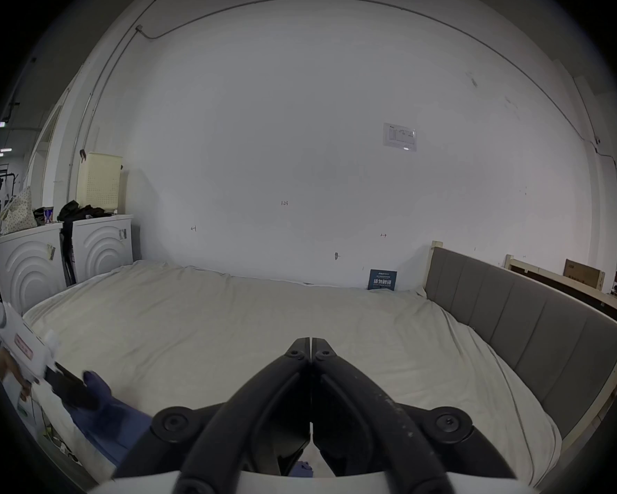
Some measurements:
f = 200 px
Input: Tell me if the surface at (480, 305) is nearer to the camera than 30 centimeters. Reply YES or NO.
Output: NO
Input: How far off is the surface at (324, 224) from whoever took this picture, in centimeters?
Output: The camera is 115.8 centimeters from the surface at (324, 224).
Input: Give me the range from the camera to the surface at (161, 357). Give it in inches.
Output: The surface at (161, 357) sits about 15.3 inches away.
